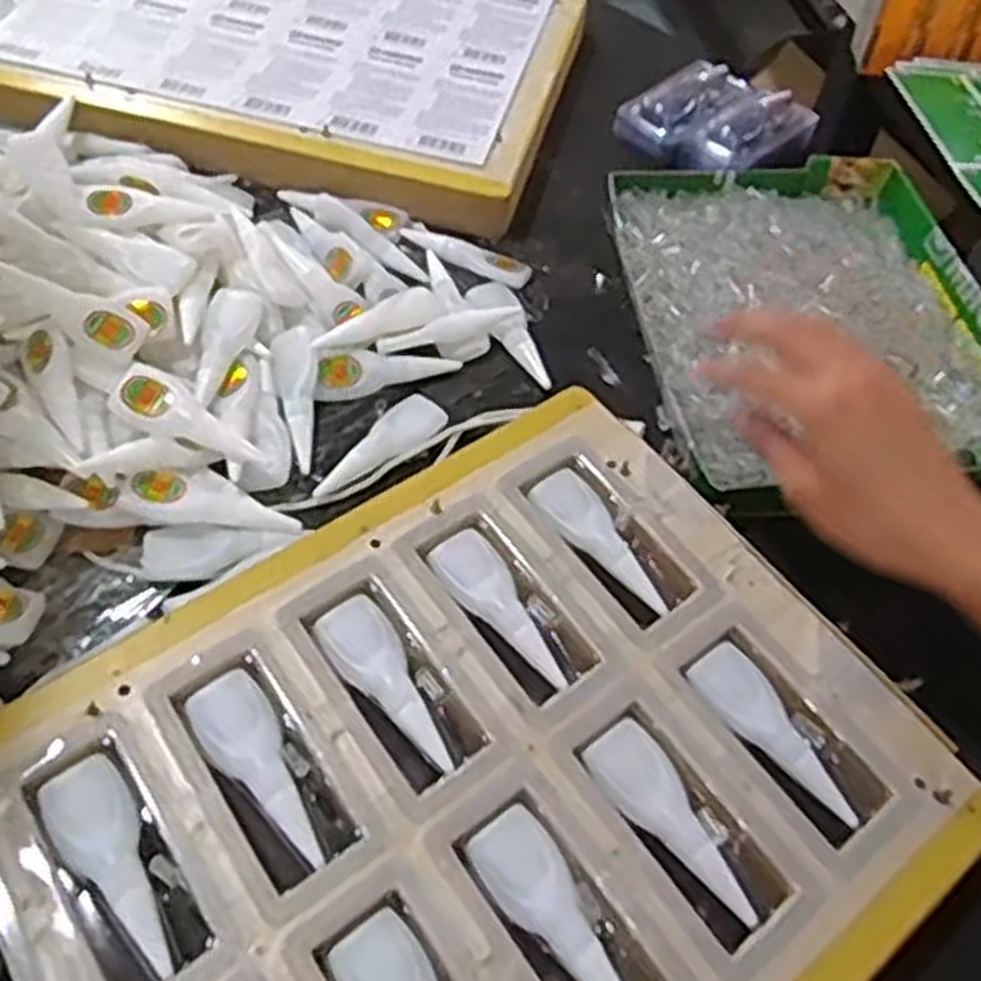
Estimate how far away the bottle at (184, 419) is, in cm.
50.9
